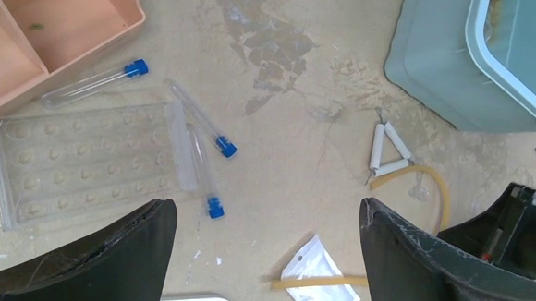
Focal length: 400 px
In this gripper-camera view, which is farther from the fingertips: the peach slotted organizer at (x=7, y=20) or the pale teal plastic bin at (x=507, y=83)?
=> The pale teal plastic bin.
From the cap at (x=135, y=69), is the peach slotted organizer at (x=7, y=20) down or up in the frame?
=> Up.
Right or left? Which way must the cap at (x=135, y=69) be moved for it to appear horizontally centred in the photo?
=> Right.
